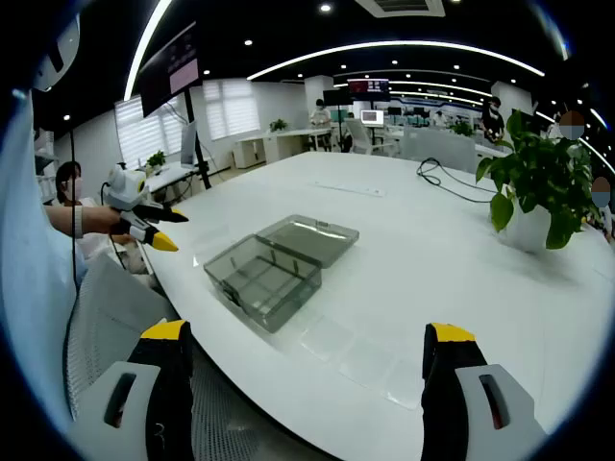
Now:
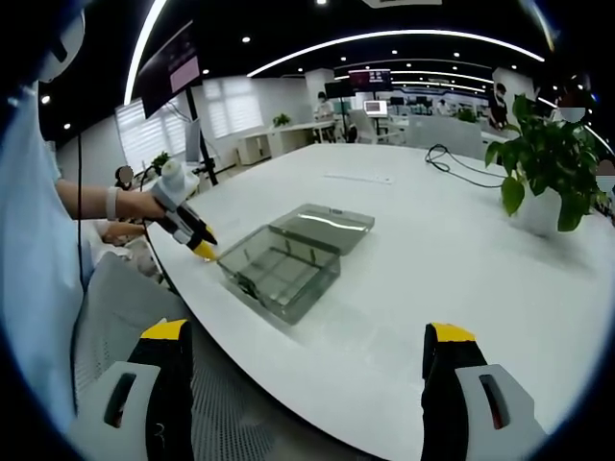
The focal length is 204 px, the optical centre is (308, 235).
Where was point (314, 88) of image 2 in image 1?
[313, 95]
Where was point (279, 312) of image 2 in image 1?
[260, 321]
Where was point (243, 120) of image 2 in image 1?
[240, 123]
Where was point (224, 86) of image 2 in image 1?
[223, 88]
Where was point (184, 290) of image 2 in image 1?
[172, 294]
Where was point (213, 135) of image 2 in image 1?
[210, 137]
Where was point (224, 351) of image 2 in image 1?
[208, 356]
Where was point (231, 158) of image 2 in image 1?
[226, 161]
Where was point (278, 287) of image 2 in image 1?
[261, 296]
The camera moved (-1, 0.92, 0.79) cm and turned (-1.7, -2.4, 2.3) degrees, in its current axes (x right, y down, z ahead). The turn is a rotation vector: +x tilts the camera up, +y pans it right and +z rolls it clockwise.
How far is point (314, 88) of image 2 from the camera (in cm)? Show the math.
Same point in image 1: (313, 95)
Lens distortion: too large to triangulate
Depth ≈ 470.2 cm
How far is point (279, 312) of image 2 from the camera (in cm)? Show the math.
Same point in image 1: (260, 321)
Lens distortion: too large to triangulate
Depth ≈ 22.9 cm
